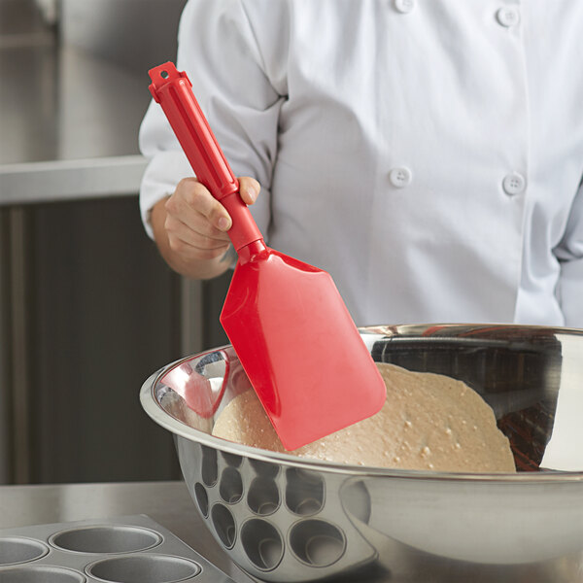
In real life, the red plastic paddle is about 33.5 centimeters long.
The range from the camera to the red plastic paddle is 104.0 centimeters.
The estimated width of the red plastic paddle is 9.6 centimeters.
